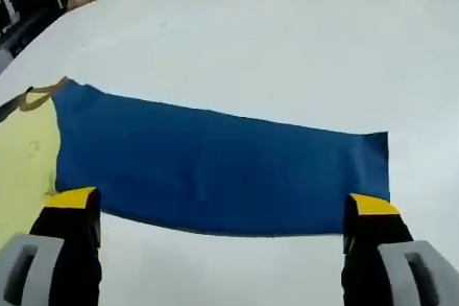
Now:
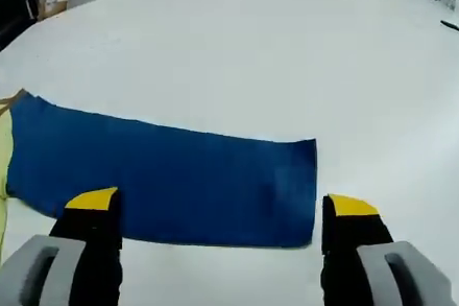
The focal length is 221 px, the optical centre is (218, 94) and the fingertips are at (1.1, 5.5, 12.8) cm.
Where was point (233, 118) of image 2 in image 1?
[287, 108]
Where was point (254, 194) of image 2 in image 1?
[326, 185]
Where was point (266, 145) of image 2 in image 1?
[338, 136]
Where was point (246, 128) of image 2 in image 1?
[307, 118]
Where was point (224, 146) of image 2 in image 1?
[295, 137]
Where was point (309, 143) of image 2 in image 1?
[381, 136]
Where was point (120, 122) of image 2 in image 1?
[183, 111]
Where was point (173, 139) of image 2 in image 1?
[240, 129]
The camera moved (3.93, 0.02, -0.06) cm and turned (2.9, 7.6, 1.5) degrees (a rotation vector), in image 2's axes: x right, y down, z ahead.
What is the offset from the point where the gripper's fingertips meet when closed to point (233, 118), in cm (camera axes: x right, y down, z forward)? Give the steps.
Match in image 1: (287, 108)
Lens distortion: too large to triangulate
Depth by eye: about 21.0 cm
Right of the camera = (x - centre x) * depth / focal length = (233 - 218) * 21.0 / 221 = 1.4 cm
Down from the camera = (y - centre y) * depth / focal length = (118 - 94) * 21.0 / 221 = 2.3 cm
Offset = (right, down, depth) - fingertips = (1.4, 2.3, 21.0) - (1.1, 5.5, 12.8) = (0.3, -3.2, 8.2) cm
If I closed now, would that point be between the fingertips? no
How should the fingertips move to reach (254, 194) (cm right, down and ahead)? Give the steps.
Match in image 1: (326, 185)
Lens distortion: too large to triangulate
Depth by eye: about 14.6 cm
Right of the camera: about 2.6 cm
Down from the camera: about 7.2 cm
Offset = (right, down, depth) - fingertips = (2.6, 7.2, 14.6) - (1.1, 5.5, 12.8) = (1.5, 1.7, 1.8) cm
If I closed now, would that point be between the fingertips? no
